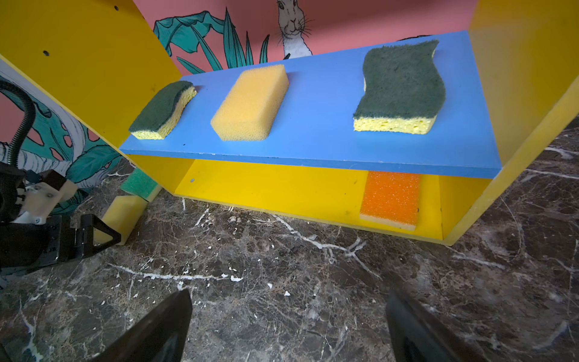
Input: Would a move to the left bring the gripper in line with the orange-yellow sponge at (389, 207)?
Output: no
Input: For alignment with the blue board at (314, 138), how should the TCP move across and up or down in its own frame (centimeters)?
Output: 3.3 centimeters to the right, then 3.2 centimeters up
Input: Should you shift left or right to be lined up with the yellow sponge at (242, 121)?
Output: left
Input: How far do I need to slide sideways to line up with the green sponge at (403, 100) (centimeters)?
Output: 10.6 centimeters to the right
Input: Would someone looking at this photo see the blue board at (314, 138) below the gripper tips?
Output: no
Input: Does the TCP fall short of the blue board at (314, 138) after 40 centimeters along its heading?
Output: no
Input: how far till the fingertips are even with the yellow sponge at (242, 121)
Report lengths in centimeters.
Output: 17.6 centimeters
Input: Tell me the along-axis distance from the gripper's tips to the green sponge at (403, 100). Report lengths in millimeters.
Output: 132 millimeters
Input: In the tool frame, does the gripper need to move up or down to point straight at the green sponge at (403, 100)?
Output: up
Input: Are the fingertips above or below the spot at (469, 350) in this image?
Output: above
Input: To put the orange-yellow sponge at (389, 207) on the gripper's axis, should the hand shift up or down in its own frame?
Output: down
